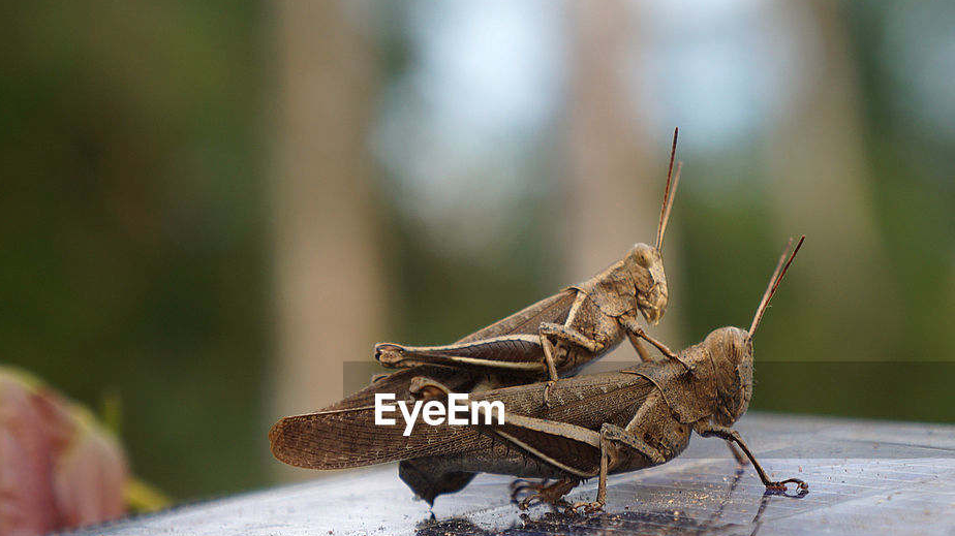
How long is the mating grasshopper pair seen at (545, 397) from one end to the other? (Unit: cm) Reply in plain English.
I'd say 5.0 centimeters.
